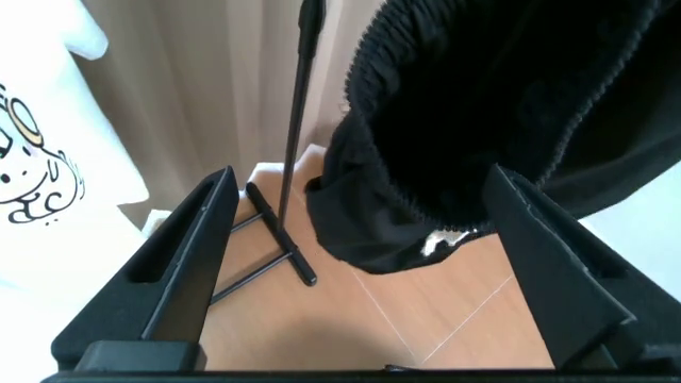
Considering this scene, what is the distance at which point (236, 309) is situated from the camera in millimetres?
1001

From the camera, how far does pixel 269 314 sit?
3.307ft

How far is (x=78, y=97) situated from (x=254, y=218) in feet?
2.25

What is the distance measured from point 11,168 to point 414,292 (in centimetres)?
103.6

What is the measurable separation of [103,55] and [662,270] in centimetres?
164.7

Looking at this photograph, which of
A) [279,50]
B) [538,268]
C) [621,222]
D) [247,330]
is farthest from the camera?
[621,222]

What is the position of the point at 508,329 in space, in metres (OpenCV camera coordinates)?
(0.554, 0.451, 1.135)

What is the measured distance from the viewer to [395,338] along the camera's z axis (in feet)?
3.40

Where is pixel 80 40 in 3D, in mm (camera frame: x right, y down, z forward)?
(-345, -202, 451)

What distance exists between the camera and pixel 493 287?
3.934 ft

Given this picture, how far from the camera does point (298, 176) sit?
1.27 metres

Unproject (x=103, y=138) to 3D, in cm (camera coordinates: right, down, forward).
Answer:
(-40.5, -9.3, 58.4)

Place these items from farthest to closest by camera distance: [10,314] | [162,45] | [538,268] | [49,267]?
[162,45] → [49,267] → [10,314] → [538,268]

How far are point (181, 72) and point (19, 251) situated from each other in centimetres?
46.0

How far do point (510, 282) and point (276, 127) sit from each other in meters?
0.97

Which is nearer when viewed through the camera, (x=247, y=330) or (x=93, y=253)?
(x=93, y=253)

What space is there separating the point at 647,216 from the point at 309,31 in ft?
4.15

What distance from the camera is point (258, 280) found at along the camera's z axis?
1.05 meters

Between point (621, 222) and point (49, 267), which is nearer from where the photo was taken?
point (49, 267)

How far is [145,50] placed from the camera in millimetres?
606

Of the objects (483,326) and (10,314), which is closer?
(10,314)

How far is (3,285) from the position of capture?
12.91 inches

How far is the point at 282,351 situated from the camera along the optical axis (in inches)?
37.97
